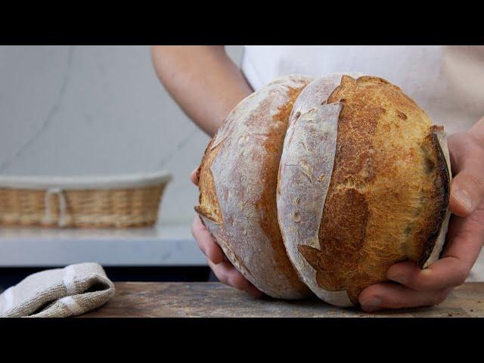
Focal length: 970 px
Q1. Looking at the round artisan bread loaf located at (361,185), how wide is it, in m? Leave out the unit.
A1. 0.235

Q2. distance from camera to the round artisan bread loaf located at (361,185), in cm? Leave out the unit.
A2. 98.9

